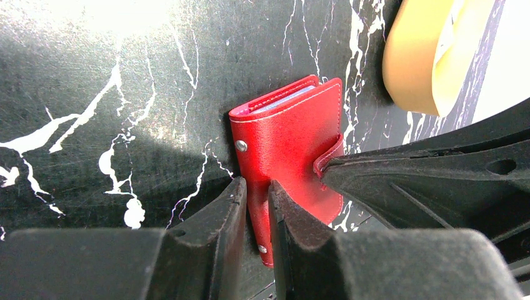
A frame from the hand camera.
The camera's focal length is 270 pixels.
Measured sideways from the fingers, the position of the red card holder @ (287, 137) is 17 mm right.
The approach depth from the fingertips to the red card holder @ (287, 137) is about 16 mm.
